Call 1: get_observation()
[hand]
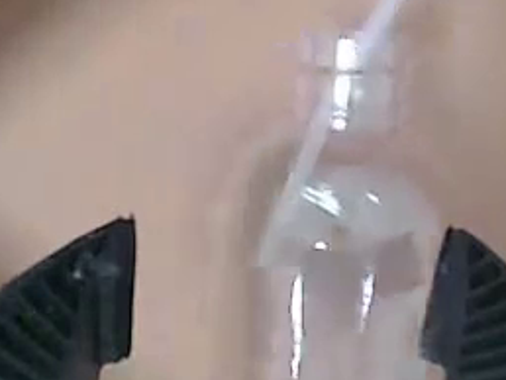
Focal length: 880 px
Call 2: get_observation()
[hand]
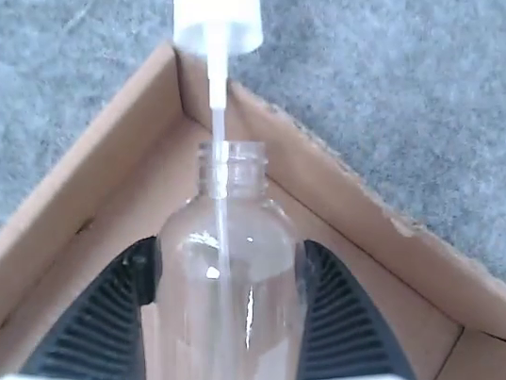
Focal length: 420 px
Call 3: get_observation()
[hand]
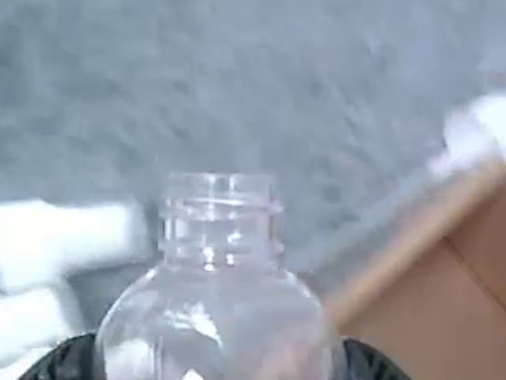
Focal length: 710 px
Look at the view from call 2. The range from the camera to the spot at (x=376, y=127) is 179 millimeters.
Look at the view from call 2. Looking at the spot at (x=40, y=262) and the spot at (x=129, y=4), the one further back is the spot at (x=129, y=4).
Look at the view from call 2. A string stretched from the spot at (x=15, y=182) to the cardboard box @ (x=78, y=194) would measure 44 millimeters.
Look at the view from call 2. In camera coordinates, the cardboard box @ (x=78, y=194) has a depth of 132 millimeters.
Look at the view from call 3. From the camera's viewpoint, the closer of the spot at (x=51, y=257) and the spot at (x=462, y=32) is the spot at (x=51, y=257).
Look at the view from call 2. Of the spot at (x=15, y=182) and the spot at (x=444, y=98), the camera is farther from the spot at (x=444, y=98).
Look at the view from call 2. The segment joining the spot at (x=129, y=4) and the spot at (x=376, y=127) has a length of 114 millimeters.
